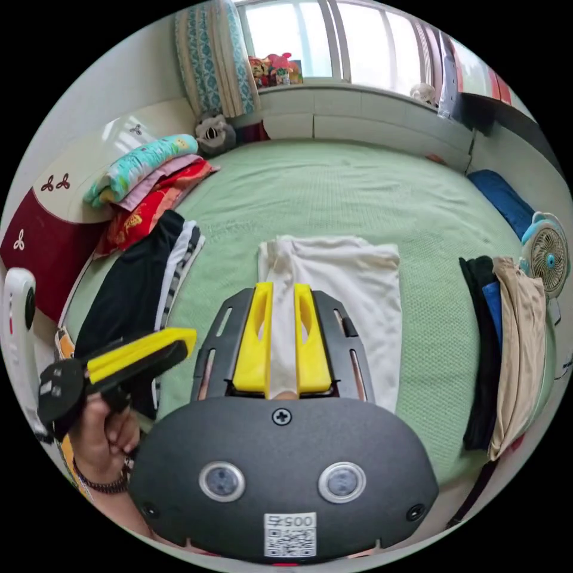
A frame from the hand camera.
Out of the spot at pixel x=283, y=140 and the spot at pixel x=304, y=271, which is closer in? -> the spot at pixel x=304, y=271
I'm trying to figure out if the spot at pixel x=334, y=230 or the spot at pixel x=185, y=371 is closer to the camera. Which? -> the spot at pixel x=185, y=371
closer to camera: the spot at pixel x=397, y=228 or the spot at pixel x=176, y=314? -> the spot at pixel x=176, y=314
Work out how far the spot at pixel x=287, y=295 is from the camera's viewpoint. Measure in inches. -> approx. 10.7 in
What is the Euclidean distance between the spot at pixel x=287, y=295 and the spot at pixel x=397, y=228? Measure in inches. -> approx. 12.0 in
